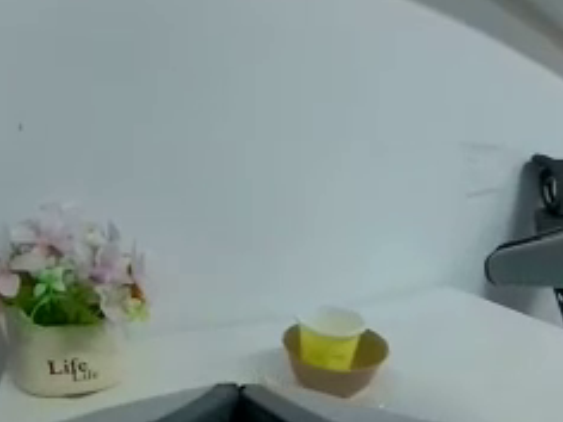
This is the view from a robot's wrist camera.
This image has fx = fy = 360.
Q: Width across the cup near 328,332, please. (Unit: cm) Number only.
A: 6.3
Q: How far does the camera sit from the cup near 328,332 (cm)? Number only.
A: 36.5
